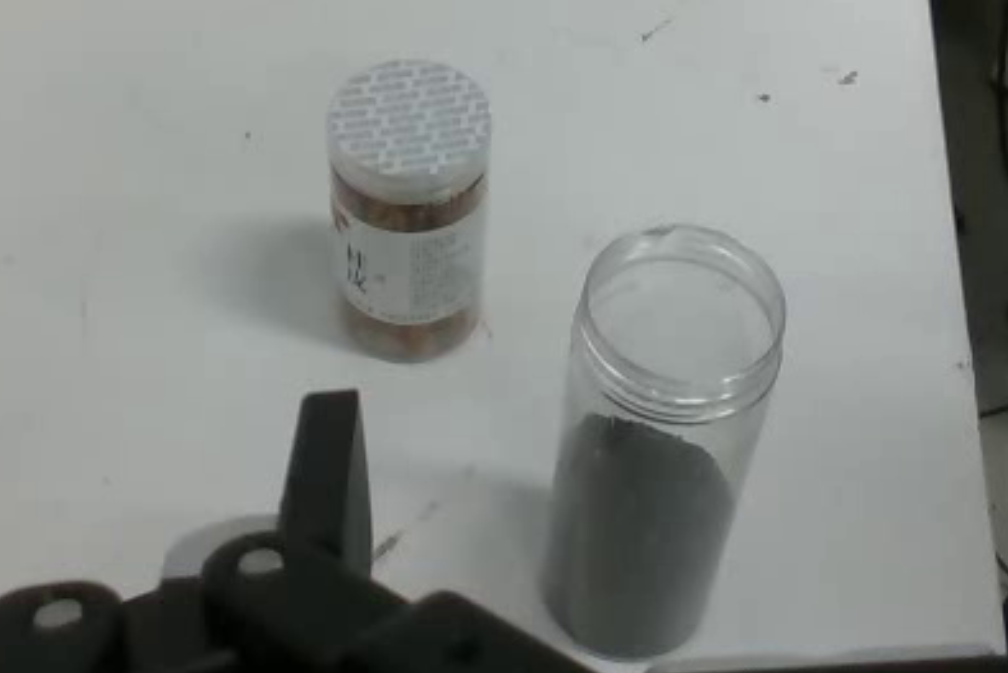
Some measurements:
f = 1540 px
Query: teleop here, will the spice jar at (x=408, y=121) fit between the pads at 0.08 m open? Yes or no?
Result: Yes.
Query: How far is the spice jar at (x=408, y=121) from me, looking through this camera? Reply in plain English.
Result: The spice jar at (x=408, y=121) lies at roughly 588 mm from the camera.
